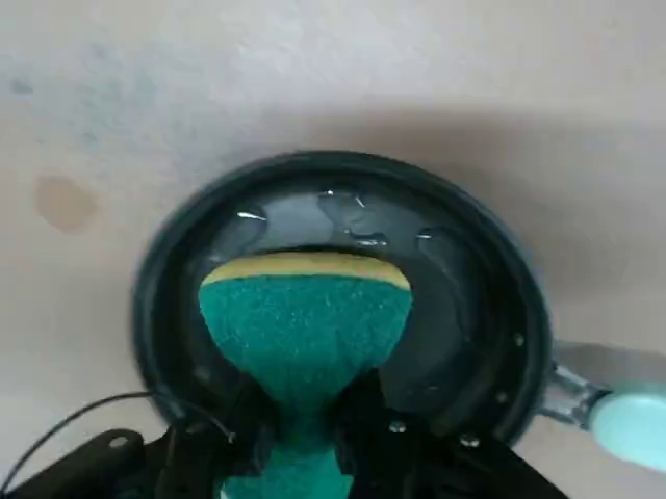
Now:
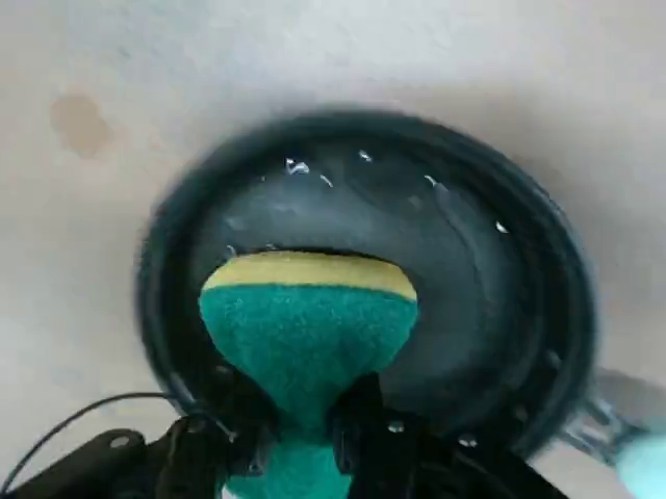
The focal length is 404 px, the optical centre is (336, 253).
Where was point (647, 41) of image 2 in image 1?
[539, 61]
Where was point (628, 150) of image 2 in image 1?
[545, 151]
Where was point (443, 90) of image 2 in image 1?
[379, 125]
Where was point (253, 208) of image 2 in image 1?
[229, 253]
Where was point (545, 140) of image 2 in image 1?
[475, 154]
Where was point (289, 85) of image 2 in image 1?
[244, 140]
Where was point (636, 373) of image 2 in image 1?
[598, 344]
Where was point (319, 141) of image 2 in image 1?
[278, 186]
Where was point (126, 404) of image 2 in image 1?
hidden
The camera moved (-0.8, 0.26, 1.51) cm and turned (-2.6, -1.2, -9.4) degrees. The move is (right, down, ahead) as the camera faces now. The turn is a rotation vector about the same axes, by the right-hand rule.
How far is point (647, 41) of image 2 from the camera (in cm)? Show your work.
Same point in image 1: (539, 61)
Lens distortion: small
With the camera's turn undone = (539, 61) rotated by (2.6, 1.2, 9.4) degrees = (585, 74)
Disparity in x = 585 - 647 = -62 px
Pixels from centre = 585 - 336 = 249 px
Depth = (focal length * move right - pixels from centre * move ahead) / disparity = (404 * (-0.8) - 249 * 1.51) / (-62) = (-323.2 - 375.99) / (-62) = -699.19 / (-62) = 11.3 cm
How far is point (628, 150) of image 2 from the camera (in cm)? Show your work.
Same point in image 1: (545, 151)
Lens distortion: small
With the camera's turn undone = (545, 151) rotated by (2.6, 1.2, 9.4) degrees = (574, 167)
Disparity in x = 574 - 628 = -54 px
Pixels from centre = 574 - 336 = 238 px
Depth = (focal length * move right - pixels from centre * move ahead) / disparity = (404 * (-0.8) - 238 * 1.51) / (-54) = (-323.2 - 359.38) / (-54) = -682.58 / (-54) = 12.6 cm
